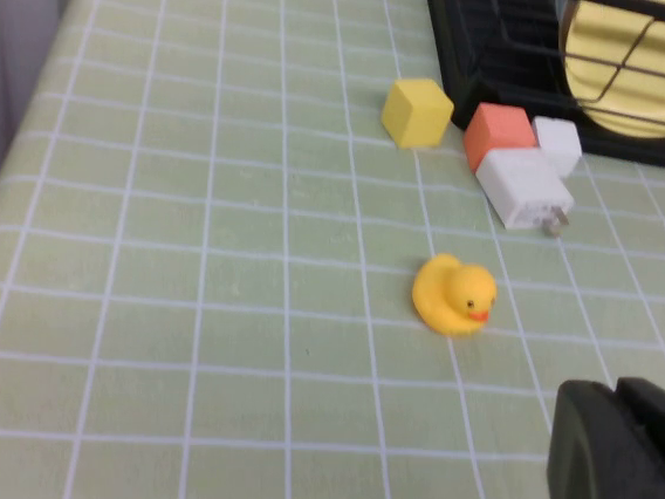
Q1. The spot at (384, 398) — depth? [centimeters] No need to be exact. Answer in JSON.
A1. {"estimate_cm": 37}

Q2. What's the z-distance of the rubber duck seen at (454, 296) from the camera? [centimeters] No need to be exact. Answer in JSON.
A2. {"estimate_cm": 39}

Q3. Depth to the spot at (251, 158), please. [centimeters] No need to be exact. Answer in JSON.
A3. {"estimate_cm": 46}

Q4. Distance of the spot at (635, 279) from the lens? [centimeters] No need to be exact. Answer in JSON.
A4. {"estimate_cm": 48}

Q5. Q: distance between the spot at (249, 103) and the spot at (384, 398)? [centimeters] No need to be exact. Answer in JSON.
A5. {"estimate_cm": 24}

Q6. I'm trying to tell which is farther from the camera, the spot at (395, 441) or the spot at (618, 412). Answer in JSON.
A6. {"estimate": "spot at (395, 441)"}

